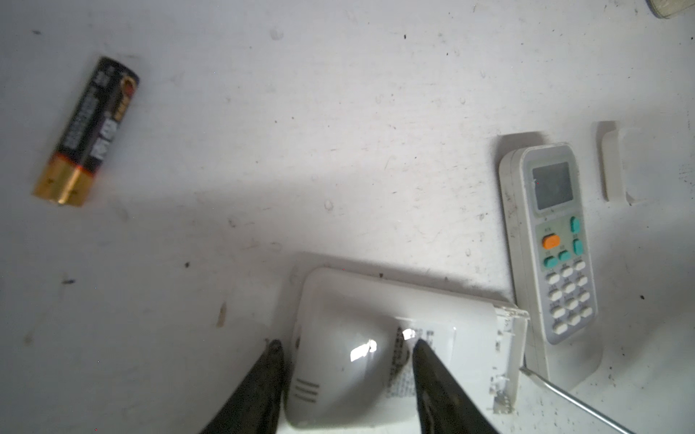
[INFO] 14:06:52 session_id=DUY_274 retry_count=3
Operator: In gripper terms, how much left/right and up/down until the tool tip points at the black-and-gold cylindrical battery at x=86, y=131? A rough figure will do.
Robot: Left by 75 mm; up by 75 mm.
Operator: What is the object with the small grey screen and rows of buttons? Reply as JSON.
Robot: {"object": "remote control"}
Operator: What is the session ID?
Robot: DUY_274
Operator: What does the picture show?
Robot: A gripper with two dark fingers is over a glossy white plastic object on a white surface, with a remote control to the right and a battery at the upper left.
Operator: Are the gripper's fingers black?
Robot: Yes, the gripper's fingers are black.
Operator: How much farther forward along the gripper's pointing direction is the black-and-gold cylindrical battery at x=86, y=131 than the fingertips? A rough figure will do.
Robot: Approx. 13 mm.
